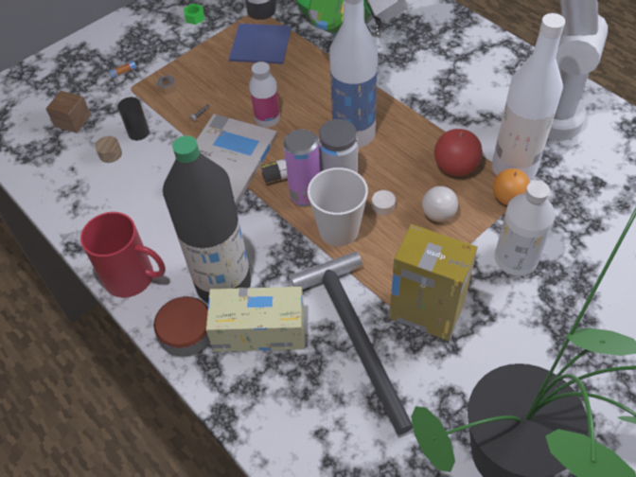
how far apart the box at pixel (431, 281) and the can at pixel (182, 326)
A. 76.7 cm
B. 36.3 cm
B

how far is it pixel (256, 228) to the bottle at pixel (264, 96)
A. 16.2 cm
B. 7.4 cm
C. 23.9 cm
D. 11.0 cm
C

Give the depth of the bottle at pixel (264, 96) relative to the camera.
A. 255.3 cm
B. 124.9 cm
B

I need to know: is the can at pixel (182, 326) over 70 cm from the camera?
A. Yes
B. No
A

